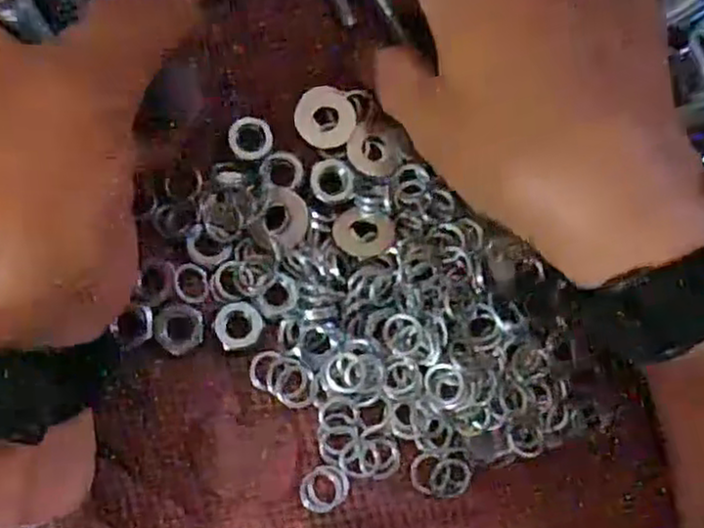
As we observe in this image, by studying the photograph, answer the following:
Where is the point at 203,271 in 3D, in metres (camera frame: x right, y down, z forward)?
(-0.051, 0.003, 0.239)

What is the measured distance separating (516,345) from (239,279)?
10.0 cm

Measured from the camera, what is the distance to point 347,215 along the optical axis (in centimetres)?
24.8

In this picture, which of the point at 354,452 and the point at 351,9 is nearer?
the point at 354,452

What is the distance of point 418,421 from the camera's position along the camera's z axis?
0.786ft

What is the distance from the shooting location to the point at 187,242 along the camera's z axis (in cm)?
23.8

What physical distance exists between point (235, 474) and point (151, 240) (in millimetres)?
84

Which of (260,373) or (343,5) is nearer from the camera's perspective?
(260,373)

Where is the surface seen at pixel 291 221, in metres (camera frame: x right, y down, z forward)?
(-0.021, -0.015, 0.245)

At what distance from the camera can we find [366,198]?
251 mm

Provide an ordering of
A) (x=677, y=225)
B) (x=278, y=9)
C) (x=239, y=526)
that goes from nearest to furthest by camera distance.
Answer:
(x=677, y=225) < (x=239, y=526) < (x=278, y=9)

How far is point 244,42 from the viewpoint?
256mm

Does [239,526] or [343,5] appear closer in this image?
[239,526]

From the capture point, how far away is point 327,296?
0.787 feet

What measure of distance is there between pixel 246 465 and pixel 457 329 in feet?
0.281

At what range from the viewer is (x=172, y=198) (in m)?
0.237

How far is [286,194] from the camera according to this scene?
0.247 metres

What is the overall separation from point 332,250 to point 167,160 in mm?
64

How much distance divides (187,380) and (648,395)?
162 mm

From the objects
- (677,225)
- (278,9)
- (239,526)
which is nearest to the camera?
(677,225)

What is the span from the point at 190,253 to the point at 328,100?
7.6 cm

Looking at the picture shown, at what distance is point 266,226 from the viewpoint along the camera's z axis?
0.799ft

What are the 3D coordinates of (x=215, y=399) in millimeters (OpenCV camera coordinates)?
(-47, 46, 235)
